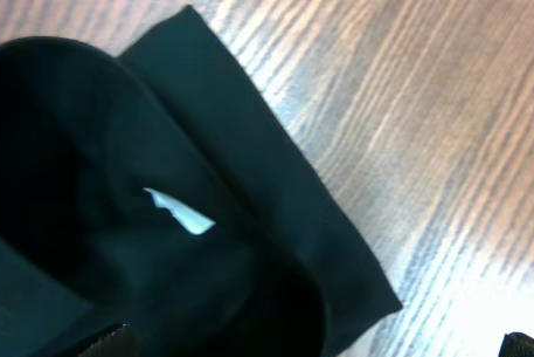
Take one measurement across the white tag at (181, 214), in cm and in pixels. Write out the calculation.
Actual span ≈ 3.4 cm
Edges: (152, 197), (207, 230)
Span in pixels = √((207 − 152)² + (230 − 197)²) = 64 px
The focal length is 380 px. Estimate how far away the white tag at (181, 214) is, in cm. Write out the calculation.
Depth = focal length × actual span / span in pixels = 380 × 3.4 / 64 = 20.2 cm
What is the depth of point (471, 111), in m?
0.23
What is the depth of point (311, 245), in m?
0.22
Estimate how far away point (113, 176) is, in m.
0.19
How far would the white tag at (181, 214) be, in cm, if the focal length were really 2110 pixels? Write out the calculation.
Depth = focal length × actual span / span in pixels = 2110 × 3.4 / 64 = 112.1 cm
